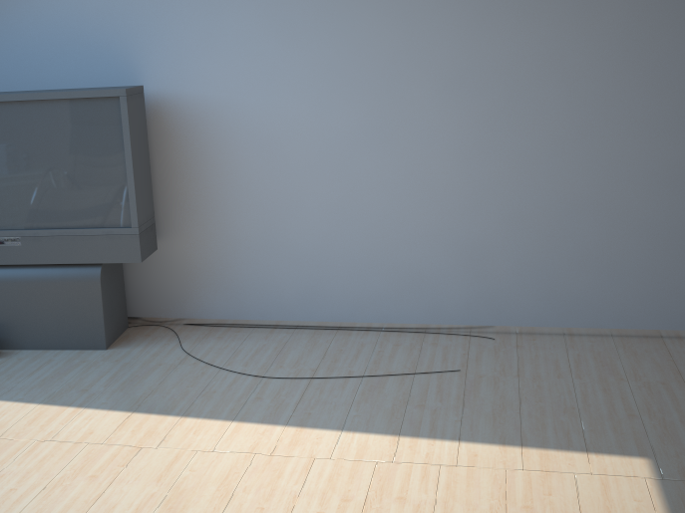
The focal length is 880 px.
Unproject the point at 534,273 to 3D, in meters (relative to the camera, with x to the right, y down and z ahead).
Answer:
(1.04, 0.09, 4.88)

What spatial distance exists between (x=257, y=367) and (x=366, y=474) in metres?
1.29

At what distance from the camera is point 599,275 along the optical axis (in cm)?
482

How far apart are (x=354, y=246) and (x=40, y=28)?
7.28 feet

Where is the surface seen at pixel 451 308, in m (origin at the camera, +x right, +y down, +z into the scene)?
(0.61, 0.29, 5.01)

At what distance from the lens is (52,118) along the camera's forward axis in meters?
4.68

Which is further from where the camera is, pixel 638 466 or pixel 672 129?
pixel 672 129

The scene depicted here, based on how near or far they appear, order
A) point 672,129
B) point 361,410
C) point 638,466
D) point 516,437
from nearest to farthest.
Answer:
point 638,466 < point 516,437 < point 361,410 < point 672,129

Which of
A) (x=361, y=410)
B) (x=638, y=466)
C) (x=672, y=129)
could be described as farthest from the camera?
(x=672, y=129)

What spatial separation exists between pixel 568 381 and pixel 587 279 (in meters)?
0.76

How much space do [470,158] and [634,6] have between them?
43.2 inches

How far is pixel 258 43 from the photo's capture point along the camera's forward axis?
190 inches

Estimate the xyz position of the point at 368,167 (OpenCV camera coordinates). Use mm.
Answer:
(141, -490, 4891)

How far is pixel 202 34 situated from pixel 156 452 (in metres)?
2.38

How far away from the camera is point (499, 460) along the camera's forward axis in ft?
11.6

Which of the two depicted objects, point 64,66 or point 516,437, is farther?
point 64,66

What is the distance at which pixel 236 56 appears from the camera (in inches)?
191

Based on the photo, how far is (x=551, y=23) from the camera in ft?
14.9

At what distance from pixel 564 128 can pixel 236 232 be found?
1900mm

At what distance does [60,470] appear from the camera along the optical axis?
3.54 m

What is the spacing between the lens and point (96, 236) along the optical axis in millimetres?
4806

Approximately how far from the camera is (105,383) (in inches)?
175

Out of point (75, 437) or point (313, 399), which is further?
point (313, 399)
